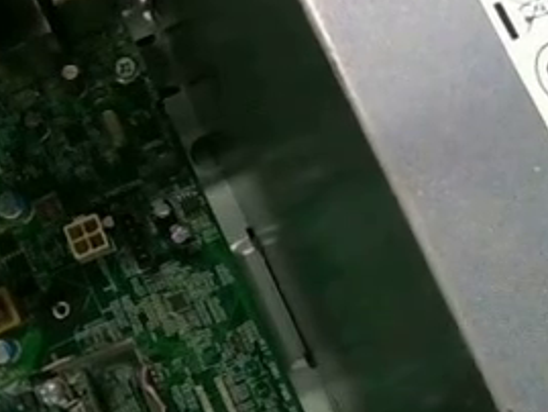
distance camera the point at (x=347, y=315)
It's roughly 15.2cm from the lens.
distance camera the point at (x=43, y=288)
It's roughly 22.2cm from the lens.
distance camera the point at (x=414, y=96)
It's roughly 9.1cm from the lens.
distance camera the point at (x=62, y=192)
It's roughly 22.6cm from the lens.
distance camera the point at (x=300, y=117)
It's roughly 11.8cm from the lens.
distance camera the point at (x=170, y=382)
It's roughly 22.2cm from the lens.
